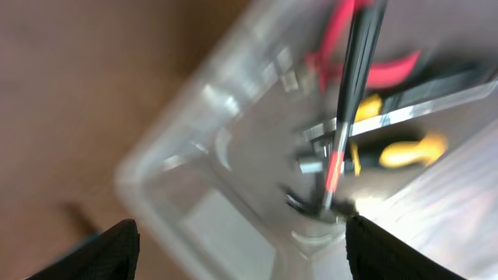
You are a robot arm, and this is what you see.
(1) How far apart are the fingertips and the container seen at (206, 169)?
Solution: 16.9 centimetres
